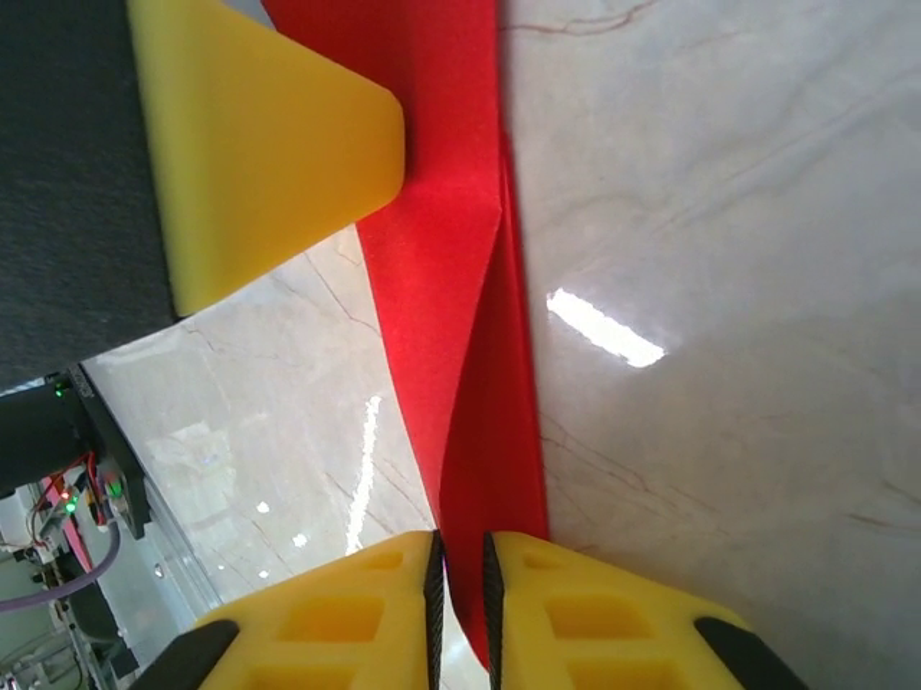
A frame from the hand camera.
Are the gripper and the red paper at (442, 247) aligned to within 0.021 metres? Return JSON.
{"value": false}
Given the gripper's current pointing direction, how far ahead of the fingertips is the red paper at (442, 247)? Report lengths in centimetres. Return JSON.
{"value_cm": 1.5}
